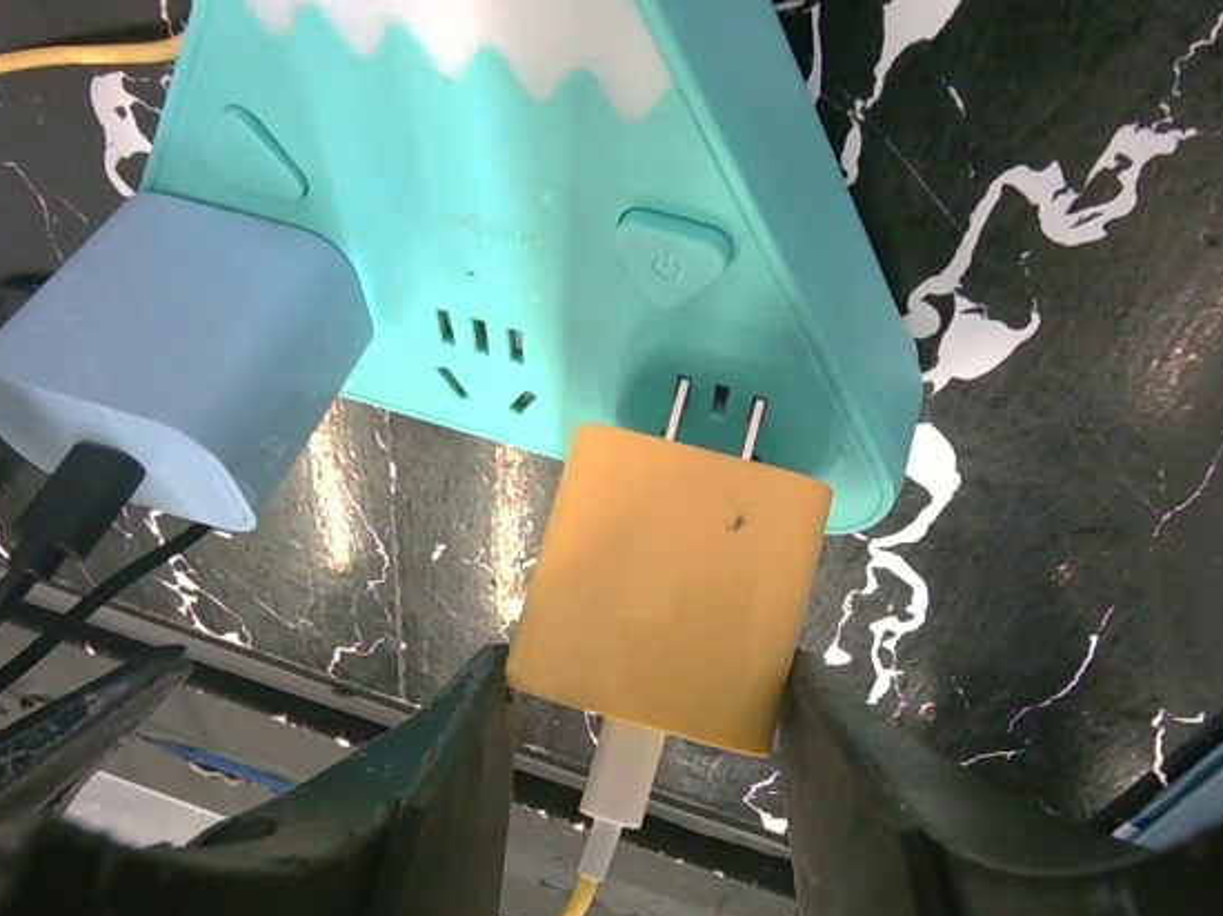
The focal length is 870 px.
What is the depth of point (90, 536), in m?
0.123
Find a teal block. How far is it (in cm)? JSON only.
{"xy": [590, 210], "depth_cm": 12.0}
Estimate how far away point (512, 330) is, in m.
0.147
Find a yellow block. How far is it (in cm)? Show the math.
Position in the image: (668, 590)
Endpoints: (634, 721), (703, 452)
Size in the image = sqrt((703 - 634)^2 + (721 - 452)^2) = 278 px
Real size: about 4.1 cm
Distance = focal length * real size / size in the image = 870 * 4.1 / 278 = 12.8 cm
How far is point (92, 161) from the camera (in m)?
0.187
